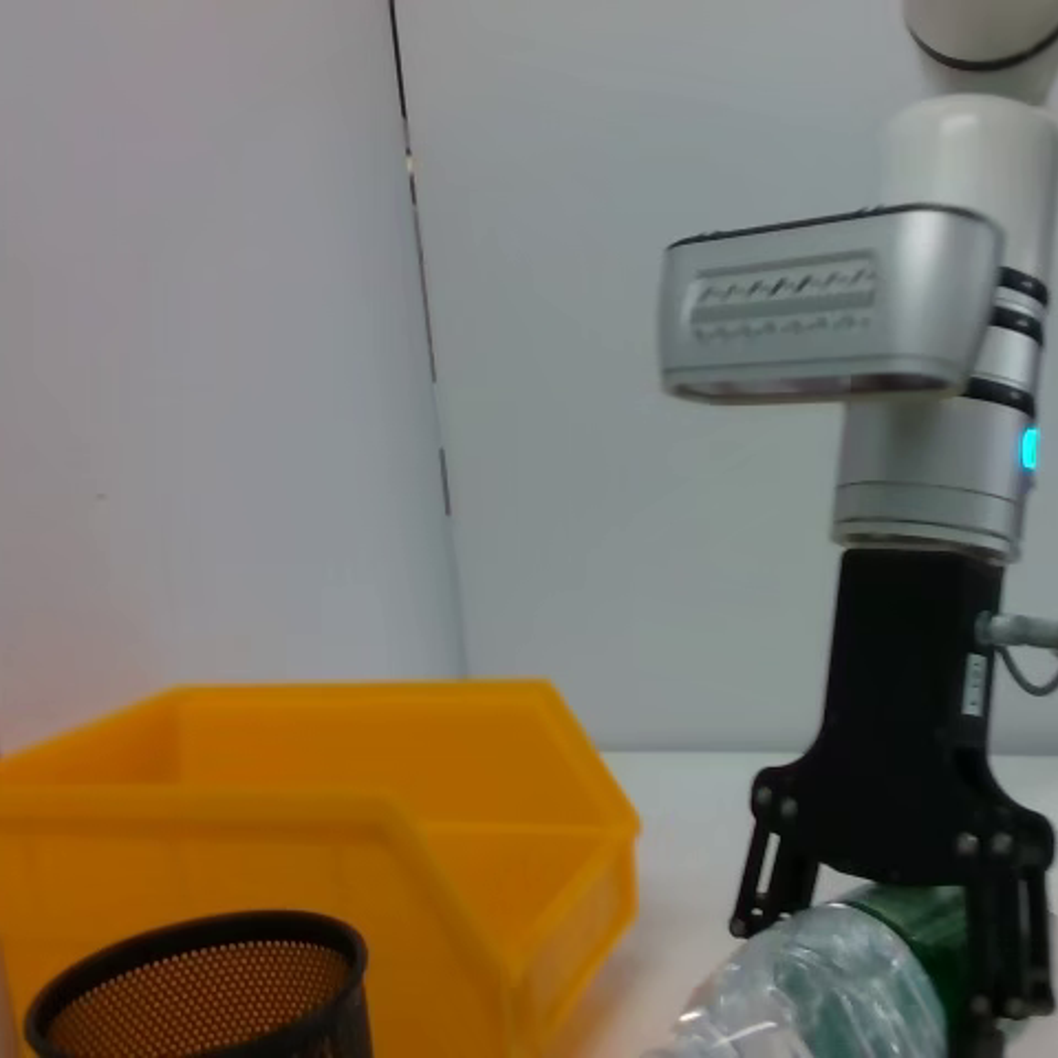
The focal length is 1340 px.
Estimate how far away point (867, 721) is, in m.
0.418
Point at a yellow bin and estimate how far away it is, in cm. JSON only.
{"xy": [311, 818], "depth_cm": 42.6}
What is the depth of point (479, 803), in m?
0.540
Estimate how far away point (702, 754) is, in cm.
82.0
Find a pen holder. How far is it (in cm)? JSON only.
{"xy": [201, 995], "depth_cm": 36.4}
